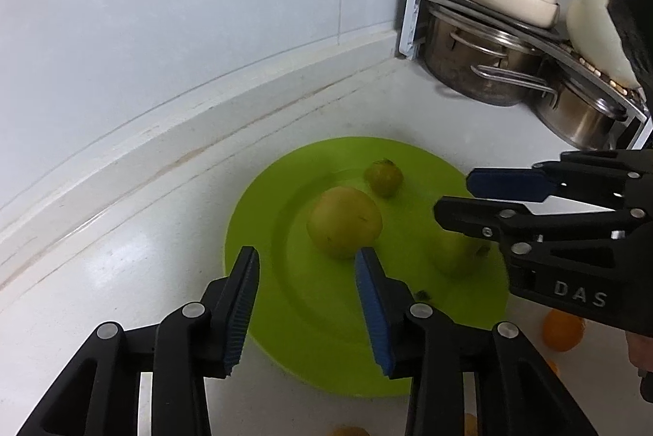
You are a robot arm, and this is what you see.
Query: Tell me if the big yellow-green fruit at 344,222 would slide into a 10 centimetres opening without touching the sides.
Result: yes
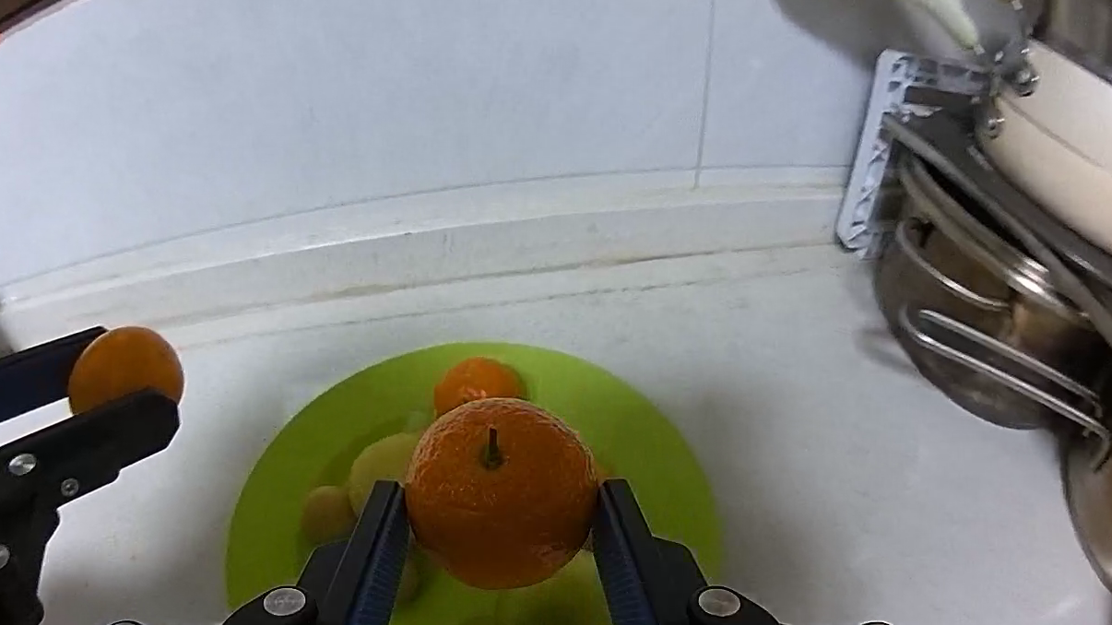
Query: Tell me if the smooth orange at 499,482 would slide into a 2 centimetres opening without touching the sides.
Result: no
